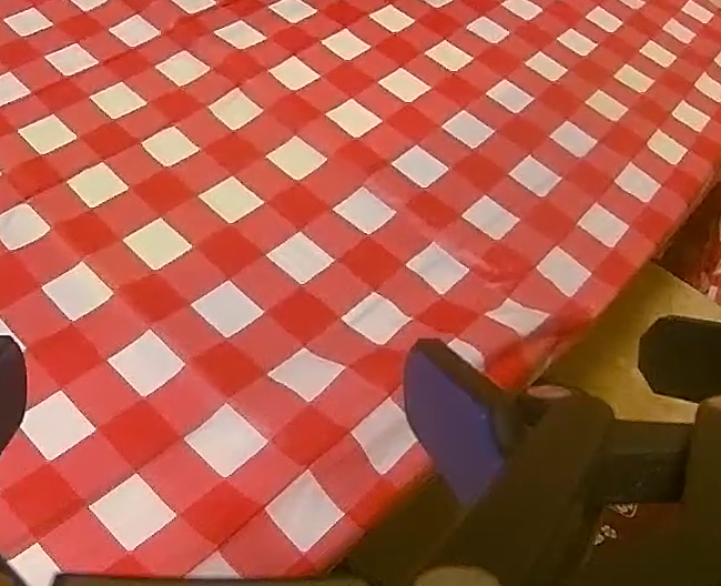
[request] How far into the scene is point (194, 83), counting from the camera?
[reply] 50.9 cm.
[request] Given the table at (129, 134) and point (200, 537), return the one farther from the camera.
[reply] The table at (129, 134).
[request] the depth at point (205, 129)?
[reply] 48.7 cm.
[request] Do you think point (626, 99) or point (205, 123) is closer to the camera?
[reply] Point (205, 123).
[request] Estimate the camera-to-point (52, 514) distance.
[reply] 32.5 cm.
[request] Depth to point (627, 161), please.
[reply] 54.4 cm.
